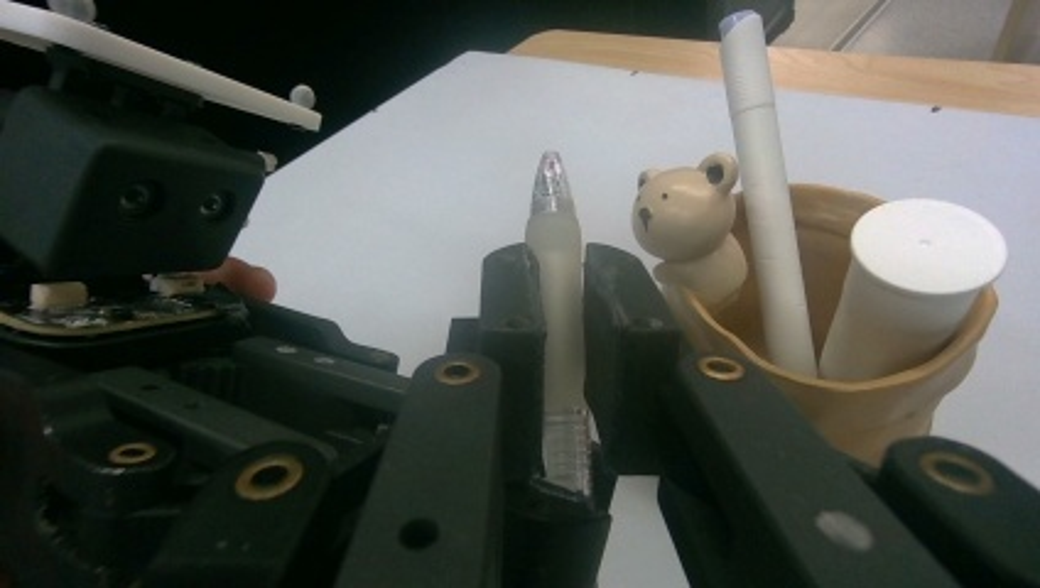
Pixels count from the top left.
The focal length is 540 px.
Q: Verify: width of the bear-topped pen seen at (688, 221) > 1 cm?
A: Yep
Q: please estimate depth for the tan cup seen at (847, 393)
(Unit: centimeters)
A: About 11.5 cm
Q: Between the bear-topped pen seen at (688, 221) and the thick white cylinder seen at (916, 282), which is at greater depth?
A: The bear-topped pen
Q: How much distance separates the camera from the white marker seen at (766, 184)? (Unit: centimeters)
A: About 15.1 cm
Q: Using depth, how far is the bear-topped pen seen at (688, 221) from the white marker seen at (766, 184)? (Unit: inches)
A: About 1.4 in
